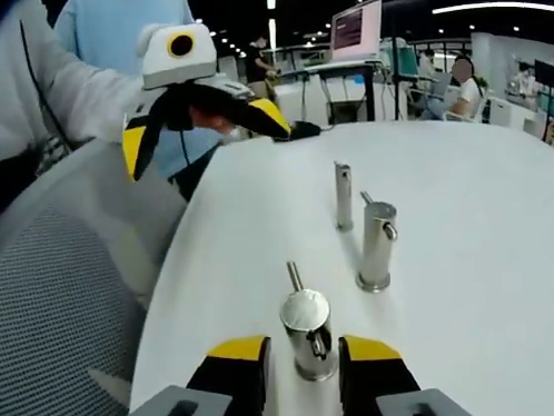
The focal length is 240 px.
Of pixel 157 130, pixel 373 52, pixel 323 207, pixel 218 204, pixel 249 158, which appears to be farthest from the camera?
pixel 373 52

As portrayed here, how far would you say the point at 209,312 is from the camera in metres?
0.16

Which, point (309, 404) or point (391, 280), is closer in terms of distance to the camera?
point (309, 404)

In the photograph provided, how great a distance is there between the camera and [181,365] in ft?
0.41

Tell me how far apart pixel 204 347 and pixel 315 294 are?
0.10 m

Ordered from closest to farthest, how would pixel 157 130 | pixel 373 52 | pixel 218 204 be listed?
pixel 157 130 < pixel 218 204 < pixel 373 52

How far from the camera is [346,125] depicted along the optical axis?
1.833 feet

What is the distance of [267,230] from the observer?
9.35 inches

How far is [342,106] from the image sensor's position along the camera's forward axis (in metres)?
2.34

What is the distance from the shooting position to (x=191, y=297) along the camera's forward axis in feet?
0.58

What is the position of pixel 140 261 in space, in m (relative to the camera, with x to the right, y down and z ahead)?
(-0.154, 0.056, 0.229)

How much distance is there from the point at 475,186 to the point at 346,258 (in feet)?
0.78

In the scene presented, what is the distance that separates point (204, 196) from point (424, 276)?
29.9cm

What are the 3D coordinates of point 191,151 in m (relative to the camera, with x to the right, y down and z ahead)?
(-0.208, -0.141, 0.542)

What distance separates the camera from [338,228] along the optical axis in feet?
0.72

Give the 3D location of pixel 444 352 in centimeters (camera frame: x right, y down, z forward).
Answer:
(10.2, 8.6, 9.7)

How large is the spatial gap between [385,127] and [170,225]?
51.4cm

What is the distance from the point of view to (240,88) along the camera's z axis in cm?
20.7

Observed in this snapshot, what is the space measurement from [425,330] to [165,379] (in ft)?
0.59

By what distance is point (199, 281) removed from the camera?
0.19m

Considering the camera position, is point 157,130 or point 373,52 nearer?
point 157,130

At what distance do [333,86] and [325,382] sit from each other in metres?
2.05

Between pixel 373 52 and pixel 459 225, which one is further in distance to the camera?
pixel 373 52
